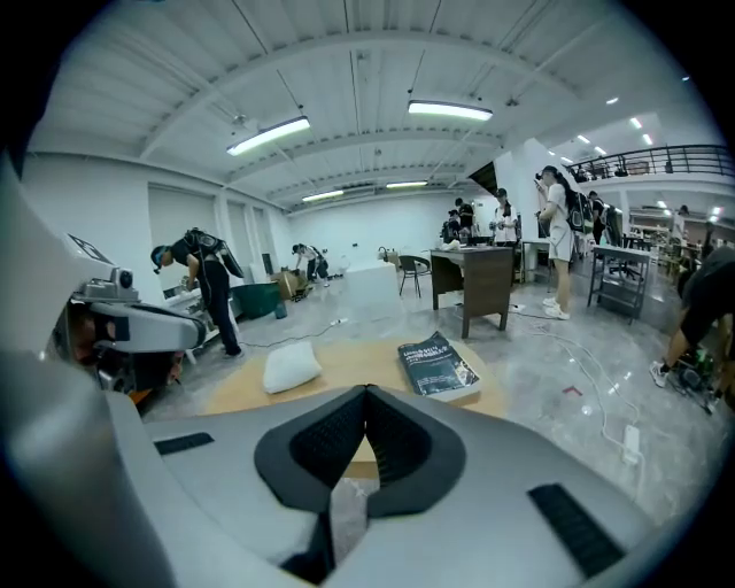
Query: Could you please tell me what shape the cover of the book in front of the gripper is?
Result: The book's cover is rectangular.
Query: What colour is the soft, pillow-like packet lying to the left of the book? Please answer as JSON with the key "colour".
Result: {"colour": "white"}
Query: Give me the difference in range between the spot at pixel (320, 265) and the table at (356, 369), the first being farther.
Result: 3.93 metres
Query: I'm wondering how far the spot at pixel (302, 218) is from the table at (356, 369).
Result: 5.00 metres
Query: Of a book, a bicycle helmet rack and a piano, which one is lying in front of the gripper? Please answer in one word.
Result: Book
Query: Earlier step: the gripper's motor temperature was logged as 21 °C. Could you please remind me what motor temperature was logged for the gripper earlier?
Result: The gripper's motor temperature was logged as 21 °C.
